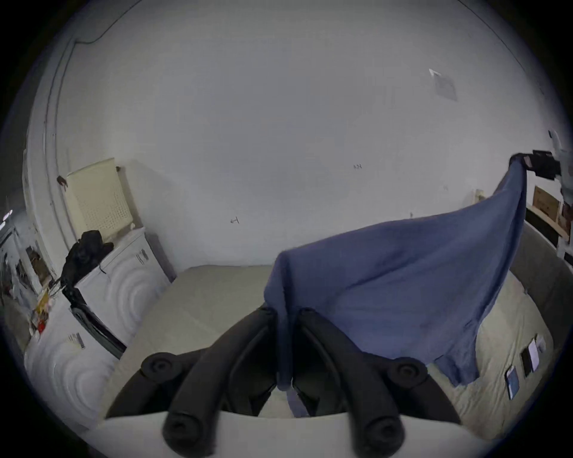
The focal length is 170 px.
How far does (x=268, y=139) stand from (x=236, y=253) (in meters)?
0.63

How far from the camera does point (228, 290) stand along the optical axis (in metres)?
0.75

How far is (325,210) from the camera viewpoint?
0.80 meters

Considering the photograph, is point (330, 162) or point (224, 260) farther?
point (224, 260)

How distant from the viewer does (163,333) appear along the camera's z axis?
20.04 inches

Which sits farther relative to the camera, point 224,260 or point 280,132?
point 224,260

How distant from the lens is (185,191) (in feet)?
2.60

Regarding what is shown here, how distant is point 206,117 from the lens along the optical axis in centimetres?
62.0

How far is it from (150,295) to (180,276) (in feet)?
0.80

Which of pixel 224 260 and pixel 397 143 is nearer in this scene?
pixel 397 143

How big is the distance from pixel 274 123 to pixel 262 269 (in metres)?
0.72

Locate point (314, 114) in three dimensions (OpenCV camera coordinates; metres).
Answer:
(0.116, -0.494, 0.610)

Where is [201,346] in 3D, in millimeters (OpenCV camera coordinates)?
(-314, 428, 474)

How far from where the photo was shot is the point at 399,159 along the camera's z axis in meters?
0.67

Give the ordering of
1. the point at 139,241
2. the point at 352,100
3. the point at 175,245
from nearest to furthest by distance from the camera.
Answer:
the point at 352,100, the point at 139,241, the point at 175,245

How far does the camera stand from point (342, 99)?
0.57 meters

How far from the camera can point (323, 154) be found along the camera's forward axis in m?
0.69

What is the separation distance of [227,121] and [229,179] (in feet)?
0.93

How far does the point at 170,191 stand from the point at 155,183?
5.03 inches

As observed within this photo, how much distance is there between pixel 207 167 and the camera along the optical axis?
73.3 centimetres

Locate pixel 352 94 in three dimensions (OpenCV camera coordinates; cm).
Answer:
(28.6, -59.6, 55.1)

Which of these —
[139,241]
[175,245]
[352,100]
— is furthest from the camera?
[175,245]

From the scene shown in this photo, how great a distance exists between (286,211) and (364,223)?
1.341 ft
